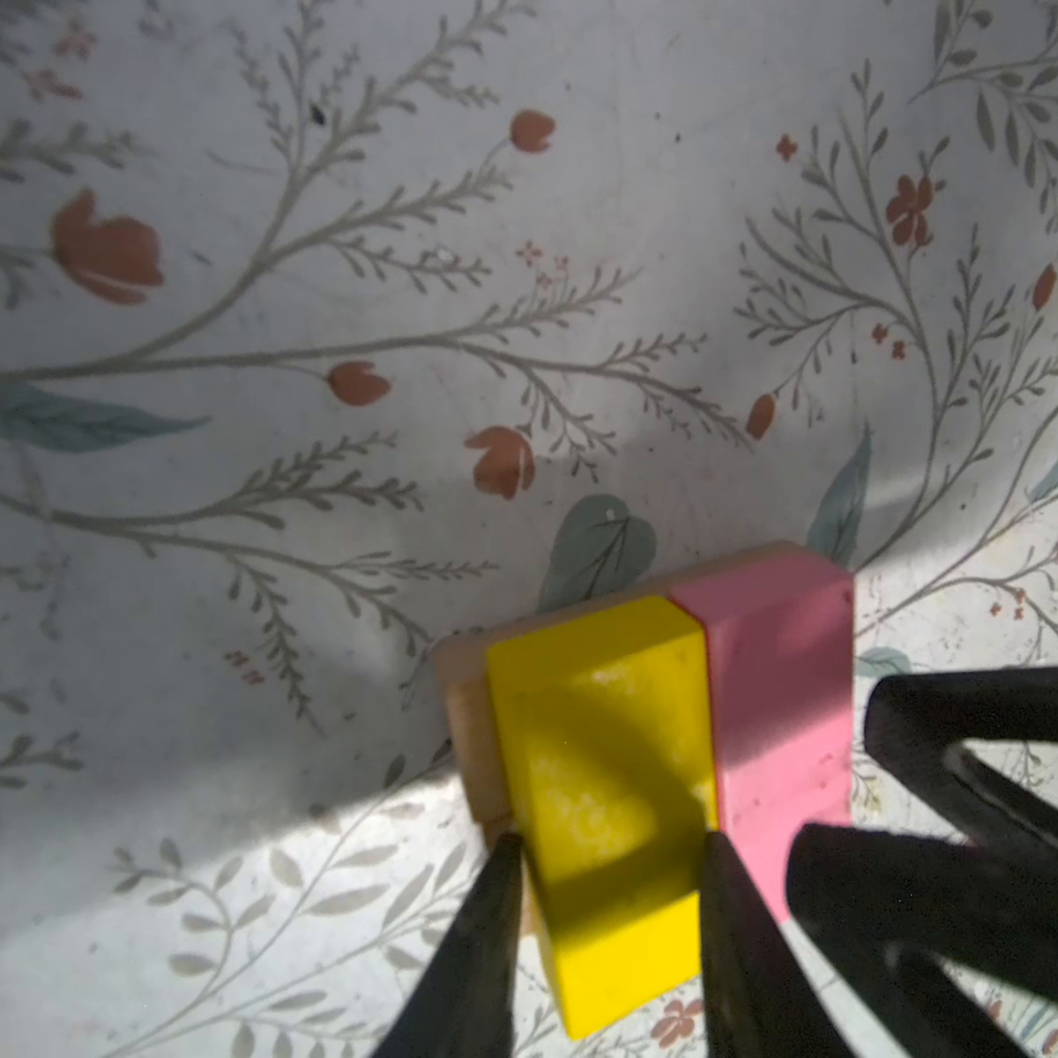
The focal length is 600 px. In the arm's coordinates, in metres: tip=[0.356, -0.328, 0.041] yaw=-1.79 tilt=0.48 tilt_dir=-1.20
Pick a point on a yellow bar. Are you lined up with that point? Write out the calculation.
Yellow bar: pixel (604, 733)
Going straight down, the gripper lands at: (603, 874)
Error right in the picture ≈ -0.002 m
Error up in the picture ≈ 0.026 m
Picture right, in the arm's axes = (cos(yaw), sin(yaw)) = (cos(-1.79), sin(-1.79)) = (-0.217, -0.976)
Picture up, in the arm's axes = (-sin(yaw), cos(yaw)) = (0.976, -0.217)
Move = error right · picture right + error up · picture up = -0.002 · (-0.217, -0.976) + 0.026 · (0.976, -0.217) = (0.026, -0.004) m
Target = tip + move = (0.356, -0.328) + (0.026, -0.004) = (0.382, -0.332) m
Distance to move = √(0.026² + (-0.004)²) = 0.026 m
Lined up (within 0.02 m)? 0.026 ≥ 0.02, so no
